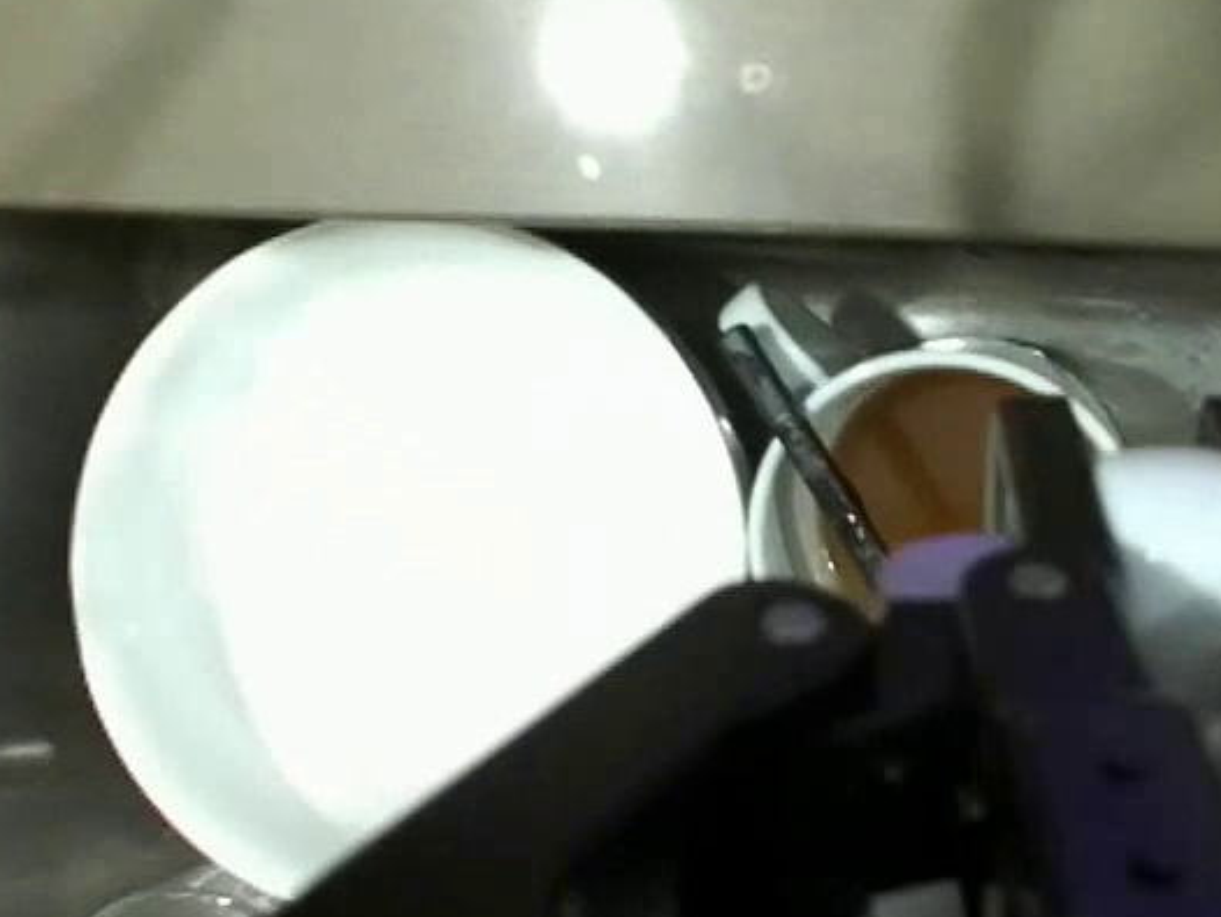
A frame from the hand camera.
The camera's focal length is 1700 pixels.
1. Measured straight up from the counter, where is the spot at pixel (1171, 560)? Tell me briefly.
Its height is 9.9cm.
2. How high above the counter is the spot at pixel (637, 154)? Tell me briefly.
It's 0.0cm up.
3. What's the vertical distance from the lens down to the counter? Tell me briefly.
It's 24.3cm up.
